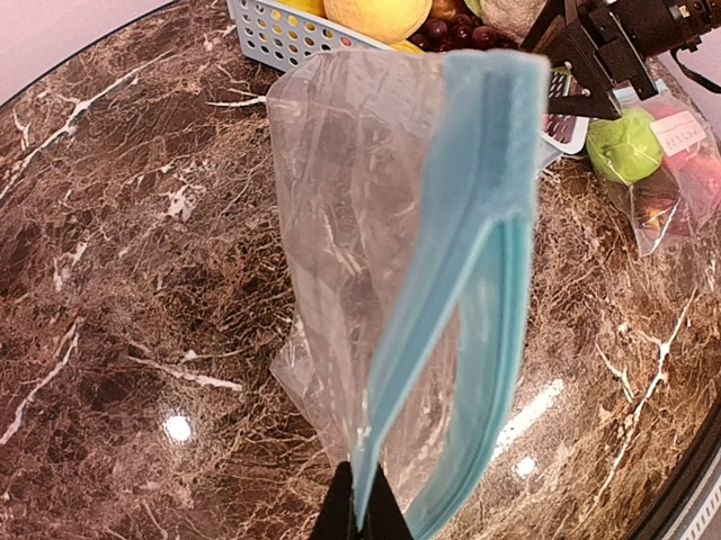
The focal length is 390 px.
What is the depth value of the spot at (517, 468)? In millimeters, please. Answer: 244 millimeters
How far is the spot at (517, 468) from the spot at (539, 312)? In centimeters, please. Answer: 12.2 centimeters
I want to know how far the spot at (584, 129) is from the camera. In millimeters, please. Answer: 227 millimeters
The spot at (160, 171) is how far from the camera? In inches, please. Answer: 10.7 inches
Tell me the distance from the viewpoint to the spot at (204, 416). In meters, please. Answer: 0.232 meters
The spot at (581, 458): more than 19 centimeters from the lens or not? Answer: yes
